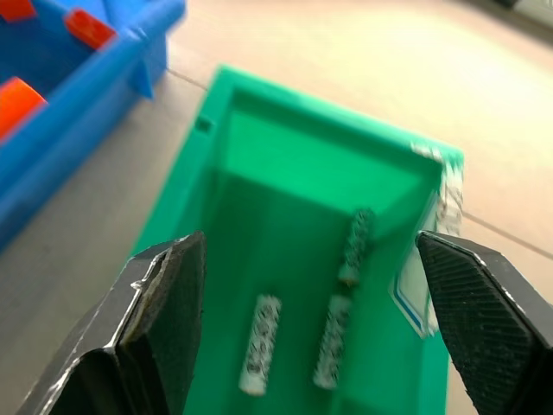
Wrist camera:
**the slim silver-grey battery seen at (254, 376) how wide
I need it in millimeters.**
12 mm

